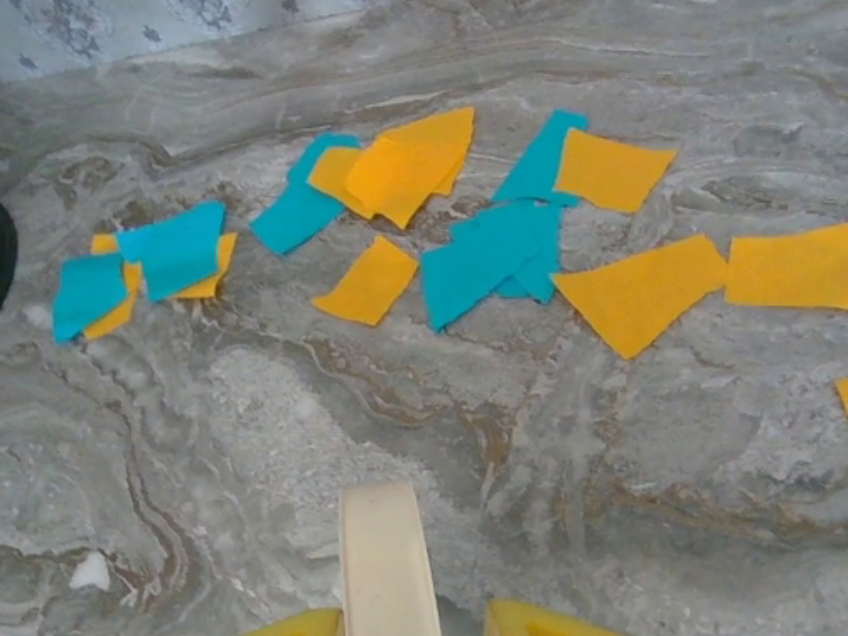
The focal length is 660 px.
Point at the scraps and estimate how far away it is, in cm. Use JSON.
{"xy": [491, 253], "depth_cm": 34.3}
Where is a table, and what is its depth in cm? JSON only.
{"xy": [290, 439], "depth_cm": 32.0}
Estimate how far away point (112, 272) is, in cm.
40.5
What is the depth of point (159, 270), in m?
0.396
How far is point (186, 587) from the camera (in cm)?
29.5
